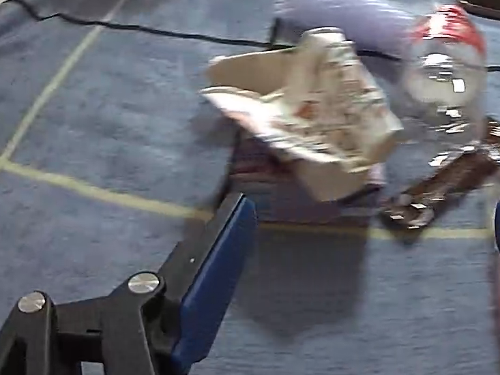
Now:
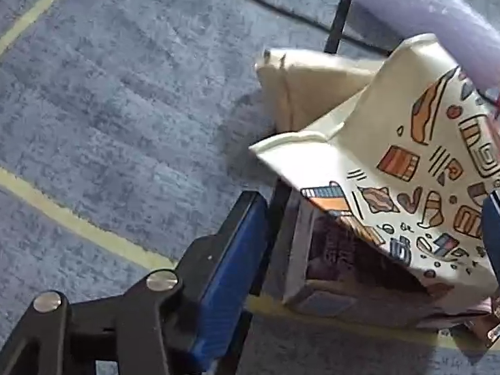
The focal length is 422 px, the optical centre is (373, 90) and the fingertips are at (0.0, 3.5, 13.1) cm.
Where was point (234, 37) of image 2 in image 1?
[195, 65]
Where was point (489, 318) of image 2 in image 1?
[411, 209]
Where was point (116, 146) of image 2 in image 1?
[123, 144]
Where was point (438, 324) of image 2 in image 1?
[359, 213]
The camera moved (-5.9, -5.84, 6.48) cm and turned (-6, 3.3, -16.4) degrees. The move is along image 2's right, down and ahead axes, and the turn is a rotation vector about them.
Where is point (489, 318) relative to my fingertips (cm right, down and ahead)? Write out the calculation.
In image 1: (411, 209)
Lens distortion: too large to triangulate
Depth ≈ 16.3 cm
Right of the camera ≈ 5.2 cm
Down from the camera ≈ 10.2 cm
From the fingertips = (right, down, depth) − fingertips = (5.2, 10.2, 16.3) − (0.0, 3.5, 13.1) = (5.2, 6.7, 3.2) cm
Between the fingers? no
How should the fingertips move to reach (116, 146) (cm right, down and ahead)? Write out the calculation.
In image 1: (123, 144)
Lens distortion: too large to triangulate
Depth ≈ 14.9 cm
Right of the camera ≈ -10.5 cm
Down from the camera ≈ 2.3 cm
From the fingertips = (right, down, depth) − fingertips = (-10.5, 2.3, 14.9) − (0.0, 3.5, 13.1) = (-10.5, -1.2, 1.8) cm
Between the fingers? no
